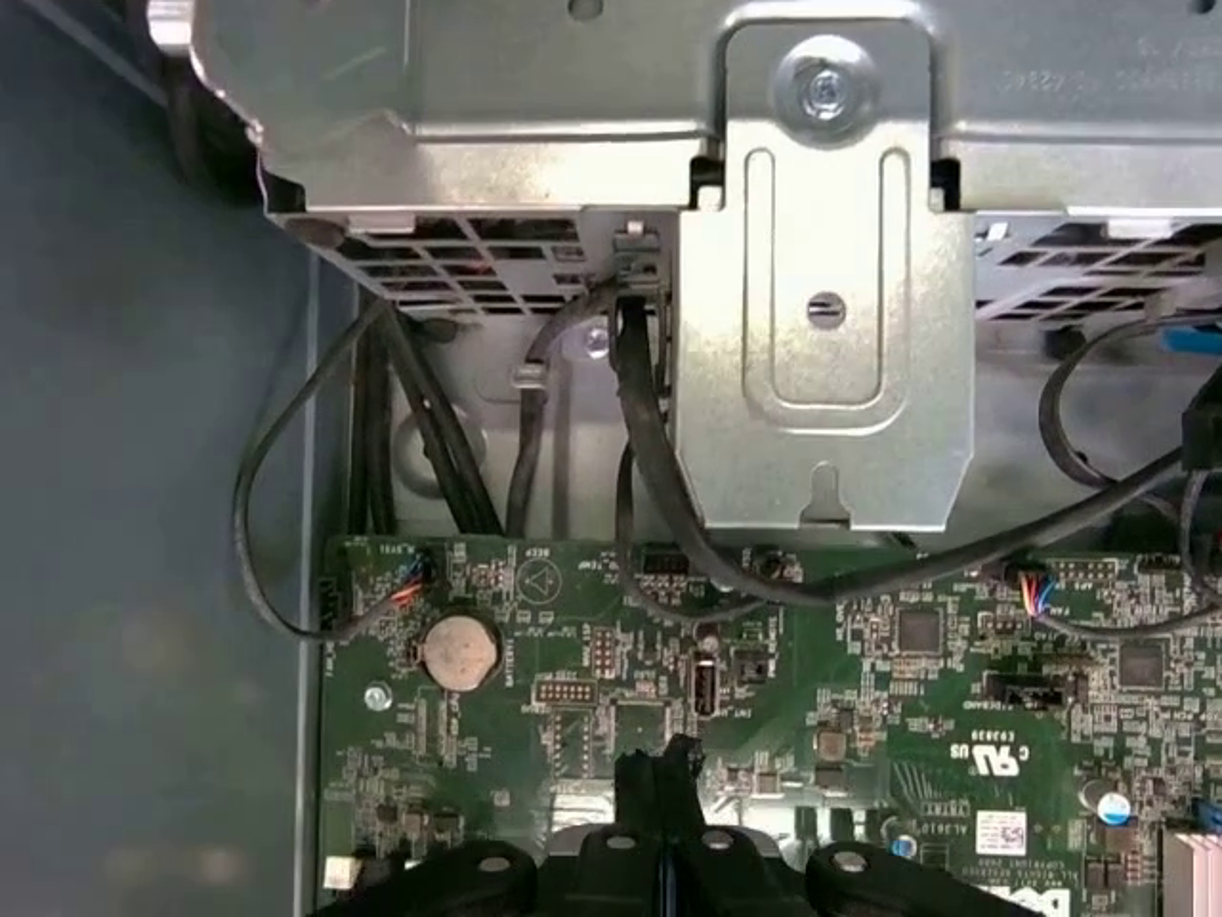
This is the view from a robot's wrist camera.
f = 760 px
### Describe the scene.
The photo looks into an open computer case, with a green circuit board at the bottom and a silver metal bracket and cage above it. Several dark cables run between the cage and the board. The dark tips of a gripper reach in from the bottom edge.

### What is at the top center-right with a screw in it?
A silver metal bracket

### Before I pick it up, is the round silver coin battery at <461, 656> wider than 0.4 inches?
Yes.

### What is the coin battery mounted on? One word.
Motherboard

